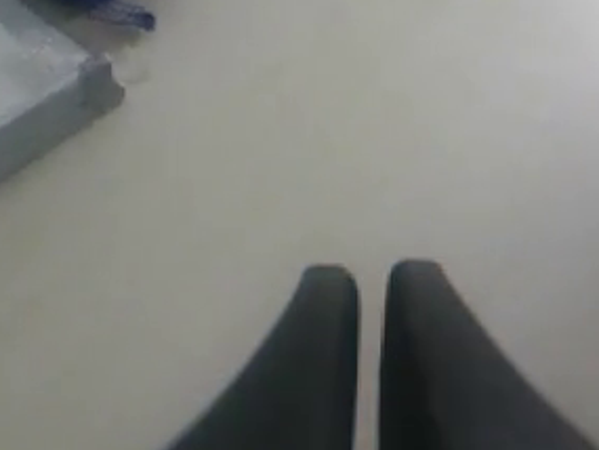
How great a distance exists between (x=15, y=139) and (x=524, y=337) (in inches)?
8.68

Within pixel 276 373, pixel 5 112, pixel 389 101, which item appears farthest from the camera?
pixel 389 101

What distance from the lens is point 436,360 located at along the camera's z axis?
9.3cm

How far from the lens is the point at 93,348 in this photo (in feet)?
1.269

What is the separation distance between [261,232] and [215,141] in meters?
0.049

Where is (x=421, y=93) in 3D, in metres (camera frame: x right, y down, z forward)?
(0.059, -0.064, 0.498)

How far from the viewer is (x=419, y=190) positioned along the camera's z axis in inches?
18.24

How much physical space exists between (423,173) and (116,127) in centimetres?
13.7

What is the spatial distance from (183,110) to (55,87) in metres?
0.058

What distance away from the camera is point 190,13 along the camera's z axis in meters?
0.489

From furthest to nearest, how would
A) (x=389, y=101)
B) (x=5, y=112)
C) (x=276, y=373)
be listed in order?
(x=389, y=101), (x=5, y=112), (x=276, y=373)

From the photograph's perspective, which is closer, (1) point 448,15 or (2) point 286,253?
(2) point 286,253

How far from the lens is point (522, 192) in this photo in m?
0.478

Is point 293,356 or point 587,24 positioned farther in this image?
point 587,24

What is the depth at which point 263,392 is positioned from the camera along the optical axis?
0.088m

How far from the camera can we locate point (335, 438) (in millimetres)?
81

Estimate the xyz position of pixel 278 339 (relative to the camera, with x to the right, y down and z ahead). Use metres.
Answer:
(-0.002, 0.010, 0.098)

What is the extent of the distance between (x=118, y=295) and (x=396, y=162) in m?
0.142

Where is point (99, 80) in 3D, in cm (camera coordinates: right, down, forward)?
(-8.3, -6.0, 43.4)

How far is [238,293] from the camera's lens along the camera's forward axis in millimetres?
413

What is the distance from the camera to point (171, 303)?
1.325 ft

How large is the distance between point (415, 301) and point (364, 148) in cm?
36.7

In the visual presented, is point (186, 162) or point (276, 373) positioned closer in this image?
point (276, 373)
